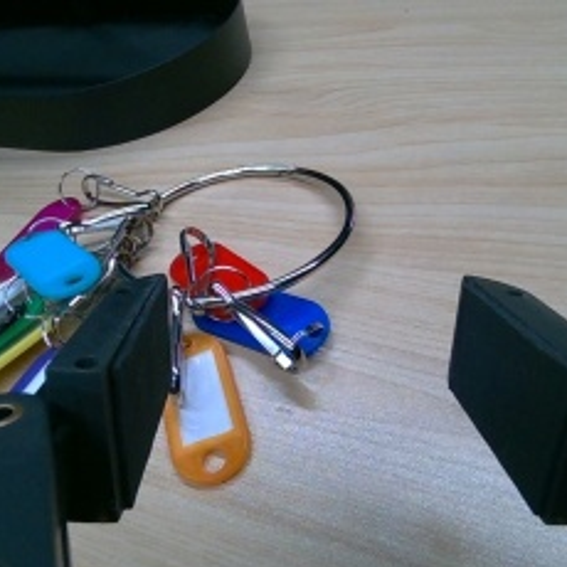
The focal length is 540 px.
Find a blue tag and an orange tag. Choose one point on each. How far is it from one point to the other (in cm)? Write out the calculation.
Blue tag: at (60, 269), depth ≈ 17.4 cm
Orange tag: at (205, 422), depth ≈ 14.5 cm
Difference in the image plane ≈ 6.6 cm
Depth difference = 17.4 − 14.5 = 2.9 cm
Distance = √(difference in the image plane² + depth difference²) = √(6.6² + 2.9²) = 7.2 cm
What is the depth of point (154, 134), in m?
0.261
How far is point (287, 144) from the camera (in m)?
0.235
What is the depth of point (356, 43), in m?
0.290
